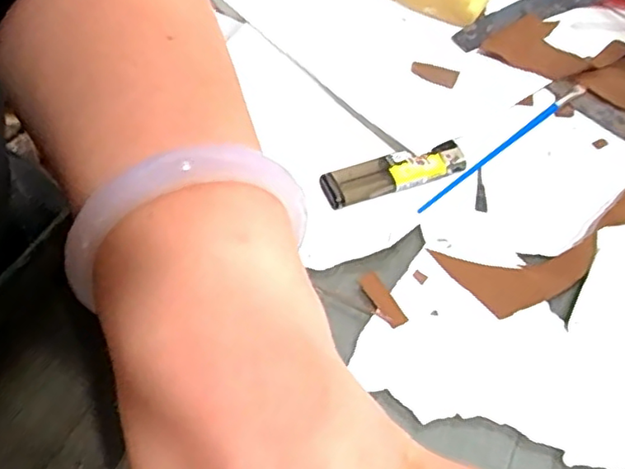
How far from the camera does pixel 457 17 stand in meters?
0.408

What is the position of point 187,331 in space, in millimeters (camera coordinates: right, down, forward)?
(-34, 27, 171)

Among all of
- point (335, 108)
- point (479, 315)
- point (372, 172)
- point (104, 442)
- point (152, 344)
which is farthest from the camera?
point (335, 108)

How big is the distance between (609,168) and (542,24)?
0.119 m

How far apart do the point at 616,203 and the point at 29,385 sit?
0.306 m

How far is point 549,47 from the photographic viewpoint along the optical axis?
405 millimetres

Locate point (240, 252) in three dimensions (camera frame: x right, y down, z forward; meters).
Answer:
(-0.021, 0.005, 0.180)

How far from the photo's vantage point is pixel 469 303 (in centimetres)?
30.0

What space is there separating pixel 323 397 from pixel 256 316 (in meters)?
0.032

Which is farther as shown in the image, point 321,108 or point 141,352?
point 321,108

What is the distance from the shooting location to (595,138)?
37.2cm

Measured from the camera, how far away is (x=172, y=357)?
16.9 cm

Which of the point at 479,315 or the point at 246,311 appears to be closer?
the point at 246,311

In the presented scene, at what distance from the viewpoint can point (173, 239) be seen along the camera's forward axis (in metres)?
0.179

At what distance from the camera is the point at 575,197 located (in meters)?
0.338

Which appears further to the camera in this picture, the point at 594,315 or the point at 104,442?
the point at 594,315

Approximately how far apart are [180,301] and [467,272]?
0.182 meters

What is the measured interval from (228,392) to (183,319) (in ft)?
0.077

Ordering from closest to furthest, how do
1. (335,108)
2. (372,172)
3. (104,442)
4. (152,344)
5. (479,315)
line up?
(152,344) < (104,442) < (479,315) < (372,172) < (335,108)

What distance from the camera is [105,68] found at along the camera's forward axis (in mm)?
220

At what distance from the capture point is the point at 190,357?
0.169 metres

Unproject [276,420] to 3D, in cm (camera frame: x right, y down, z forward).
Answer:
(-1.0, 5.1, 17.0)
